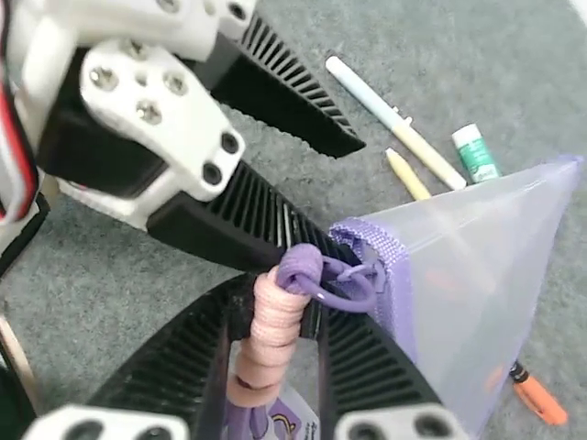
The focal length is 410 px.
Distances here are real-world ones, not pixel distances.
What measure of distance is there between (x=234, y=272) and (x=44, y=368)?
0.115 m

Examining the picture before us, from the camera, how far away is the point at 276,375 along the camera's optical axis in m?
0.114

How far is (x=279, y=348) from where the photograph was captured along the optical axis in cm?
11.1

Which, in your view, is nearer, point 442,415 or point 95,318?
point 442,415

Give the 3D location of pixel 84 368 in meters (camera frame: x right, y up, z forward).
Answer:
(-0.121, -0.082, 0.230)

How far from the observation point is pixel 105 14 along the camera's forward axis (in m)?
0.080

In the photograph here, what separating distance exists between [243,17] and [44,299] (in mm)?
203

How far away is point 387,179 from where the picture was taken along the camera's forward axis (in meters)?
0.315

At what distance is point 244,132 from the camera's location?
0.295 metres

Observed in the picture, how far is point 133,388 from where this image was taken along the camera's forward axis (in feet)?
0.260

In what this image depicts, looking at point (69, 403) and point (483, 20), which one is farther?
point (483, 20)

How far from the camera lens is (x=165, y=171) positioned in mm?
93

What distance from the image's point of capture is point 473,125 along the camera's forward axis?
1.119ft

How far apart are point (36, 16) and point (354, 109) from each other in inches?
10.51

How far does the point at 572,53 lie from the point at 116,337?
478 millimetres

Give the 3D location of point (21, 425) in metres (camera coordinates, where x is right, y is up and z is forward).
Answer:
(-0.148, -0.108, 0.215)

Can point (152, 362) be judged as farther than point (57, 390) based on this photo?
No
